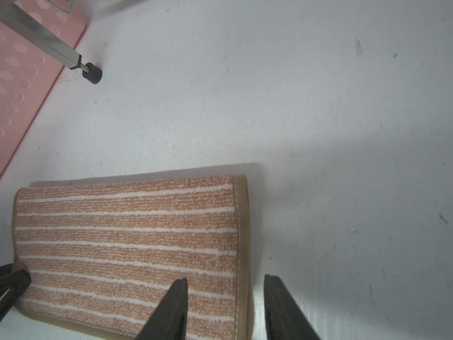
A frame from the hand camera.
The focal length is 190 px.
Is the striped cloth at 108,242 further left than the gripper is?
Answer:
yes
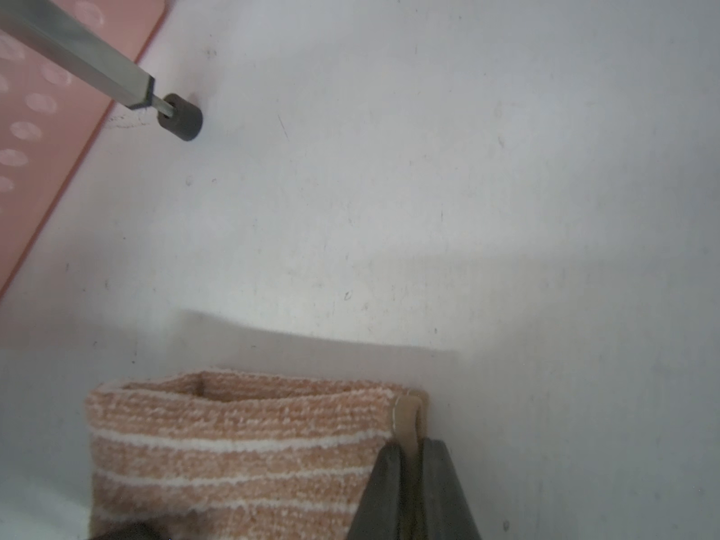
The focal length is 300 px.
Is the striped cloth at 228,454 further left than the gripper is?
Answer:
yes
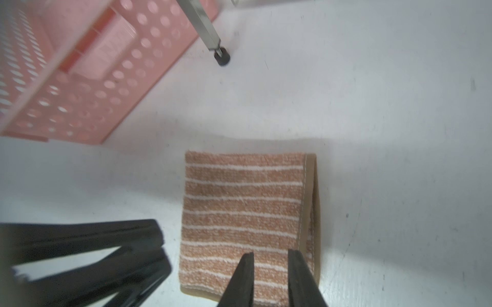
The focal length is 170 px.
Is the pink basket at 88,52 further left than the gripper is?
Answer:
yes
